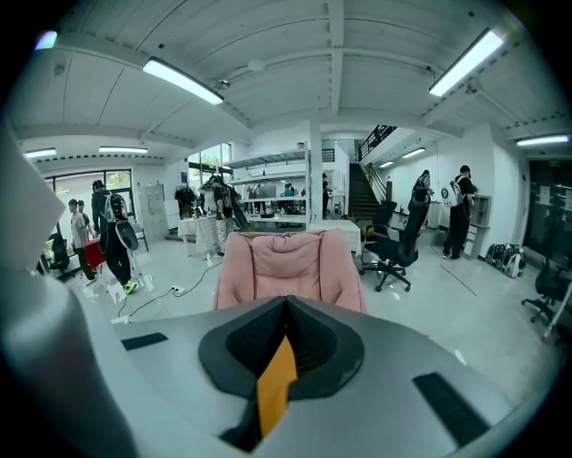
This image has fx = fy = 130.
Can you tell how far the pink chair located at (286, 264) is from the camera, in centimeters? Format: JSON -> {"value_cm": 66.9}
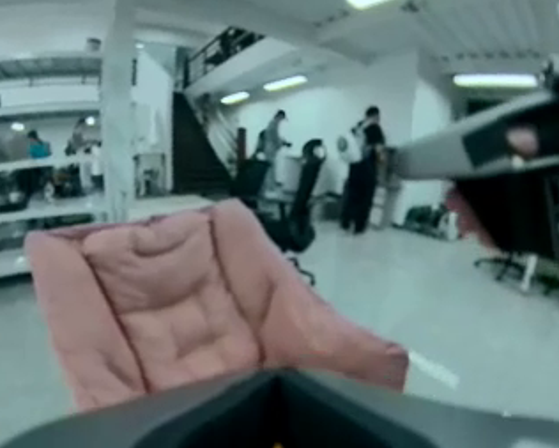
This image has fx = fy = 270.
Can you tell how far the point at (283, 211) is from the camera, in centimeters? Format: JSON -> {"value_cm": 231.2}
